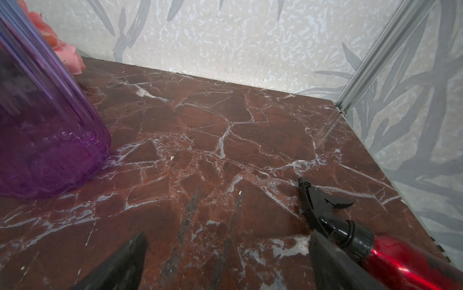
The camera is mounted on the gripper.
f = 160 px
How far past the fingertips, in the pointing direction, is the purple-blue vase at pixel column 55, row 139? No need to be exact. That'd be 3 in.
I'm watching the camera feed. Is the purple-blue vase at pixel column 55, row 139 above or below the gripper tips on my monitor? The purple-blue vase at pixel column 55, row 139 appears above the gripper tips in the image.
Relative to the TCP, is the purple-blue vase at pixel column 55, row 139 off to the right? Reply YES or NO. NO.
